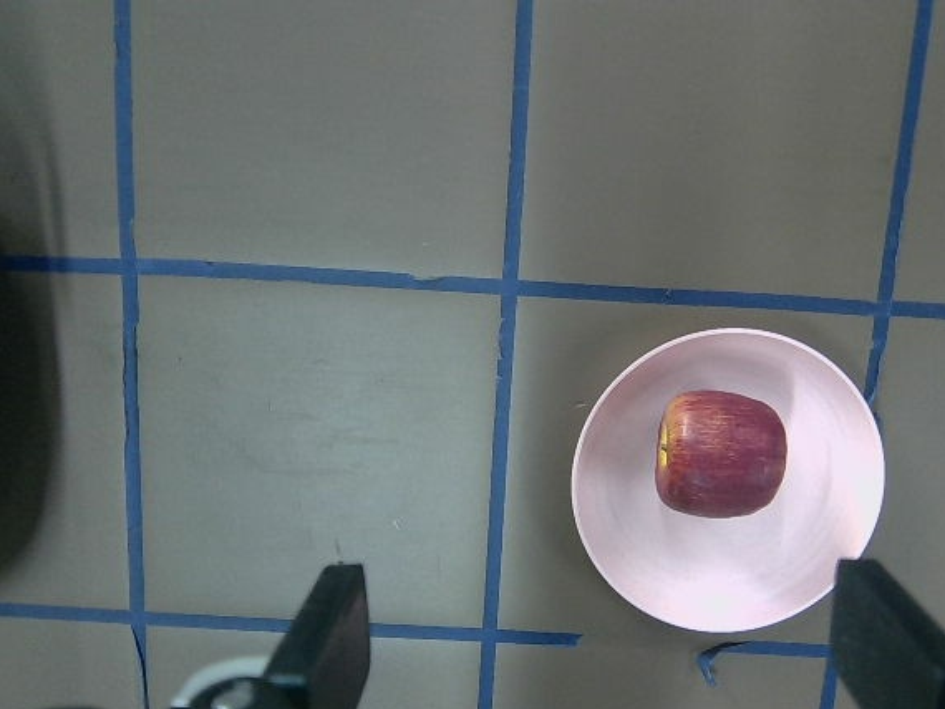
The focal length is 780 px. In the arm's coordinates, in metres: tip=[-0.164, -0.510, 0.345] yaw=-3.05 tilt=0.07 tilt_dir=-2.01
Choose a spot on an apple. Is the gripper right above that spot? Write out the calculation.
Apple: at (722, 439)
Going straight down, the gripper lands at: (554, 378)
Offset right in the picture ≈ 0.090 m
Offset up in the picture ≈ -0.027 m
Picture right, in the arm's axes = (cos(yaw), sin(yaw)) = (cos(-3.05), sin(-3.05)) = (-0.996, -0.091)
Picture up, in the arm's axes = (-sin(yaw), cos(yaw)) = (0.091, -0.996)
Move = offset right × picture right + offset up × picture up = 0.090 × (-0.996, -0.091) + (-0.027) × (0.091, -0.996) = (-0.092, 0.019) m
Goal = tip + move = (-0.164, -0.510) + (-0.092, 0.019) = (-0.256, -0.491) m
Length of the move = √((-0.092)² + 0.019²) = 0.094 m
Lined up (within 0.02 m)? 0.094 ≥ 0.02, so no
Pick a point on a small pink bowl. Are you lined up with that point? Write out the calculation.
Small pink bowl: at (712, 575)
Going straight down, the gripper lands at: (554, 378)
Offset right in the picture ≈ 0.102 m
Offset up in the picture ≈ -0.134 m
Picture right, in the arm's axes = (cos(yaw), sin(yaw)) = (cos(-3.05), sin(-3.05)) = (-0.996, -0.091)
Picture up, in the arm's axes = (-sin(yaw), cos(yaw)) = (0.091, -0.996)
Move = offset right × picture right + offset up × picture up = 0.102 × (-0.996, -0.091) + (-0.134) × (0.091, -0.996) = (-0.114, 0.124) m
Goal = tip + move = (-0.164, -0.510) + (-0.114, 0.124) = (-0.278, -0.386) m
Length of the move = √((-0.114)² + 0.124²) = 0.168 m
Lined up (within 0.02 m)? 0.168 ≥ 0.02, so no
